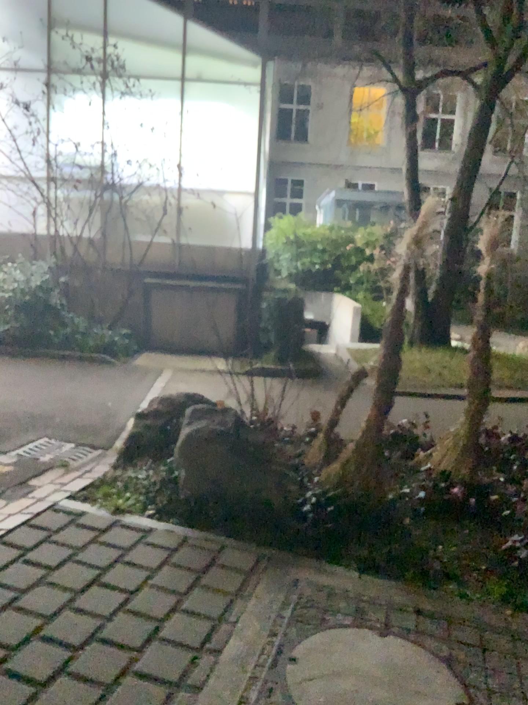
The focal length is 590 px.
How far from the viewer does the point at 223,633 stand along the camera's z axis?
7.52ft

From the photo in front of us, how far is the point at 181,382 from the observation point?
461 cm

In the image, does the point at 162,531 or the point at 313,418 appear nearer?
the point at 162,531

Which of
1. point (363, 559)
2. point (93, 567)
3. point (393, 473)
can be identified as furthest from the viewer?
point (393, 473)

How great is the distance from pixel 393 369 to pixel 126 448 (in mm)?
1959

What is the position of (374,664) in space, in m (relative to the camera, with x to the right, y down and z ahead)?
(0.41, 1.18, 2.18)

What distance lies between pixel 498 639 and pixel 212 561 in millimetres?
1275

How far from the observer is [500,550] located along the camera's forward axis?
3.14 m

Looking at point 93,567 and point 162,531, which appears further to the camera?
point 162,531

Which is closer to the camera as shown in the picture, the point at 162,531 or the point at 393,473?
the point at 162,531

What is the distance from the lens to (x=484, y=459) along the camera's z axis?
422 centimetres

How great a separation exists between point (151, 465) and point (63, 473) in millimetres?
543

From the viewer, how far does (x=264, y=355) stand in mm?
4551

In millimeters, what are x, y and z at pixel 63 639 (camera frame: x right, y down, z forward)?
(-735, 1081, 2170)

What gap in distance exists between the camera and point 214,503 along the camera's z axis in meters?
3.28

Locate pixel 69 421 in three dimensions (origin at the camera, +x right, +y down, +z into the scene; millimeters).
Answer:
(-1526, 601, 4637)

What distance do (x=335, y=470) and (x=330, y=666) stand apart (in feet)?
4.40

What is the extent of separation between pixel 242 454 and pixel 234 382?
1086mm

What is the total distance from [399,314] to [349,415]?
1.05m

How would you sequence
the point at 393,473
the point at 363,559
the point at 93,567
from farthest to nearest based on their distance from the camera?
the point at 393,473
the point at 363,559
the point at 93,567

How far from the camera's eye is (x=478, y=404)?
379cm

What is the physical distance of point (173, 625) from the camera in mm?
2314

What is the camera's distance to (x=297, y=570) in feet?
9.20
